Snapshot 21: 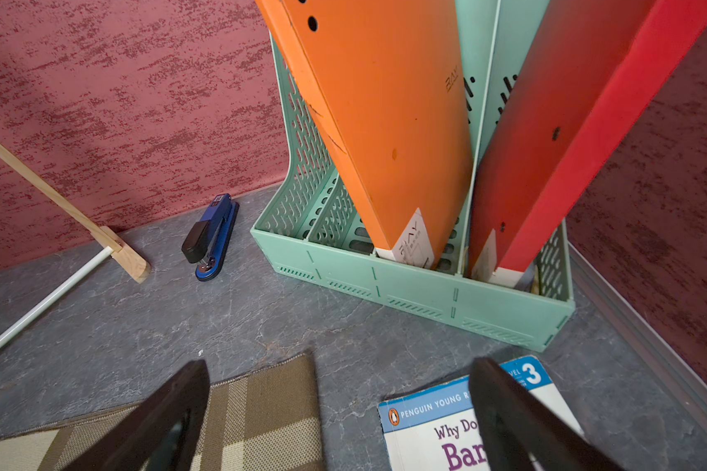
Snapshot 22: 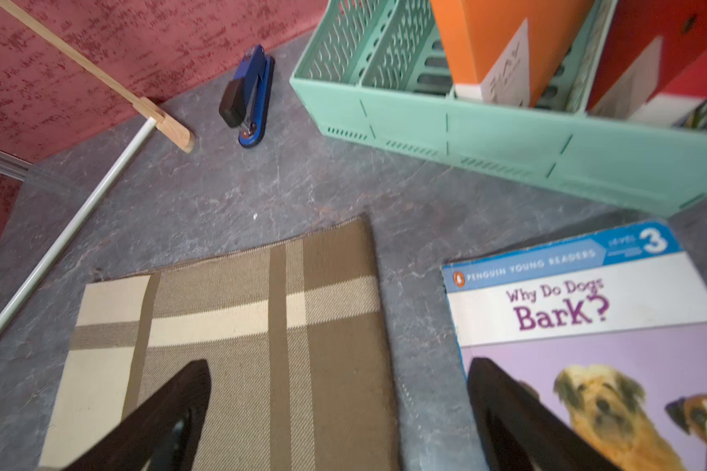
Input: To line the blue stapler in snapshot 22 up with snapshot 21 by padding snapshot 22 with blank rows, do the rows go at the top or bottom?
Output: top
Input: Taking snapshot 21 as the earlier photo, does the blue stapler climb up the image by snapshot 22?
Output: yes
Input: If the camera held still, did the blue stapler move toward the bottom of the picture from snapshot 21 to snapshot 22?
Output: no
